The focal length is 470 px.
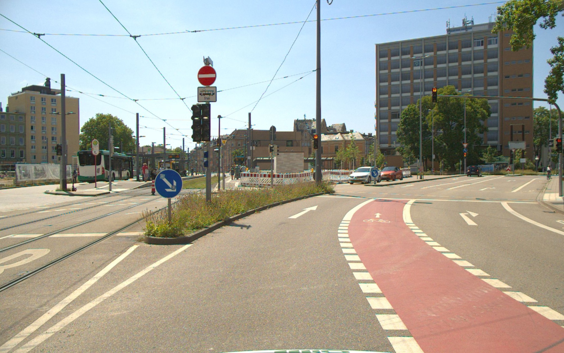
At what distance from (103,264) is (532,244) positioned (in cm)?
862

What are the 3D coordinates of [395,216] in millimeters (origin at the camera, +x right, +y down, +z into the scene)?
(3612, 1355, 15695)

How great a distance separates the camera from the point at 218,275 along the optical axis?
6.86 m

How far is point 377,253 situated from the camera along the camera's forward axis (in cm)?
870

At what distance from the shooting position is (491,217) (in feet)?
51.7

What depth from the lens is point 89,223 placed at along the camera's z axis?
13.5 m

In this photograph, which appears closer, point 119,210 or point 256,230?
point 256,230

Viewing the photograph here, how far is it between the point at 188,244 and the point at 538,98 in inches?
957

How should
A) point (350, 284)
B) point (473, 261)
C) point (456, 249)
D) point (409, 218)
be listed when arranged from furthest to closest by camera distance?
point (409, 218) > point (456, 249) > point (473, 261) > point (350, 284)

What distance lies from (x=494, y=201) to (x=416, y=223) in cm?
1097

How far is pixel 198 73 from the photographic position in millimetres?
14396

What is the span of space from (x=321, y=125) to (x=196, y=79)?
565 inches

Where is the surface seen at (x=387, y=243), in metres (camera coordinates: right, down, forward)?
(2.14, 1.40, 10.07)

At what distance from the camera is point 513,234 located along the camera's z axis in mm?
11692

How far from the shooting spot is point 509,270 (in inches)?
295

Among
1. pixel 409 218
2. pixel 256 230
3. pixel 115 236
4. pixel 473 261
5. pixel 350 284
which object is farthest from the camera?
pixel 409 218

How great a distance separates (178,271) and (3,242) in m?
5.12

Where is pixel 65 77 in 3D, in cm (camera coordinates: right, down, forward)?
(-1432, -590, 3065)

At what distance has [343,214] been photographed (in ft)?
52.9

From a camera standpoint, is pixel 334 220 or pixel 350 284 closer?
pixel 350 284

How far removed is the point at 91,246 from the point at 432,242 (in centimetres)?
708

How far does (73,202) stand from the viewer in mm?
22720

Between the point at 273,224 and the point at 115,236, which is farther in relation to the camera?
the point at 273,224
